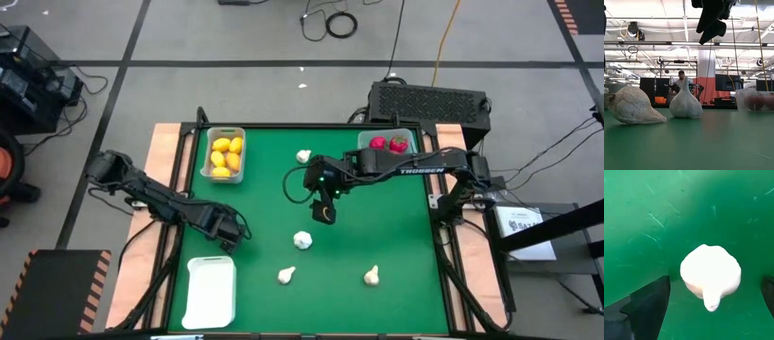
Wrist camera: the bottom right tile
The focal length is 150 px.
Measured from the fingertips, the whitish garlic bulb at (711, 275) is 27 mm away.
